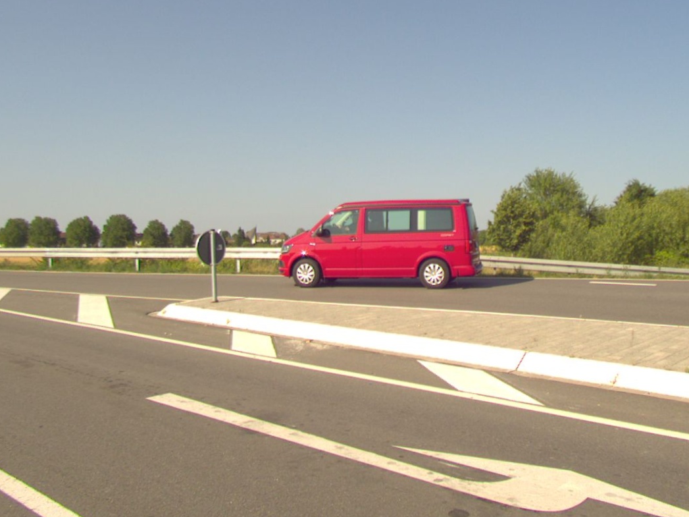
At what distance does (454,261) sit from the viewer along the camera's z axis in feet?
47.5

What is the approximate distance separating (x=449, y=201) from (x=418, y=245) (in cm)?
119

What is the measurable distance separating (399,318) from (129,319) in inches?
183

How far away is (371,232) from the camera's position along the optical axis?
15.1 m

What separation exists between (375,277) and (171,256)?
30.4 ft

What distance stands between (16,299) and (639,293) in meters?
13.2

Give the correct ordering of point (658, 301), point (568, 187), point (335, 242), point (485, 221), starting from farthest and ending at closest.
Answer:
point (568, 187) > point (335, 242) > point (485, 221) > point (658, 301)

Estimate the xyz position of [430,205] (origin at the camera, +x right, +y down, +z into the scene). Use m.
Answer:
(1.92, -1.15, 14.45)

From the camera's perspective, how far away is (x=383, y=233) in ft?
49.3

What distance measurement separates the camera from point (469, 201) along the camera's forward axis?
1432 cm

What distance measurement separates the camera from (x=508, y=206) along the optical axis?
33501 millimetres

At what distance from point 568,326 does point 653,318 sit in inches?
106

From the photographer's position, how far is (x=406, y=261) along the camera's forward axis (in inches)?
572

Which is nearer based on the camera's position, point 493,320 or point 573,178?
point 493,320

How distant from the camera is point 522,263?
57.4ft

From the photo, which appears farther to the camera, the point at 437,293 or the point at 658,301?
the point at 437,293

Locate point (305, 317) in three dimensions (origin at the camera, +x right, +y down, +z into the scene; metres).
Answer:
(-0.55, 0.83, 9.78)

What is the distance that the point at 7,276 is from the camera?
22.2 meters

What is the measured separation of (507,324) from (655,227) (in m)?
29.5

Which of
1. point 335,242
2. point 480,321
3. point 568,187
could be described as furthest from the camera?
point 568,187

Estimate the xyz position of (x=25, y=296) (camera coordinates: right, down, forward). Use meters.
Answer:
(-7.16, 0.81, 15.44)

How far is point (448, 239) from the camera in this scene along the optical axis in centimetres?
1427

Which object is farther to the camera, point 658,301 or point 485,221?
point 485,221
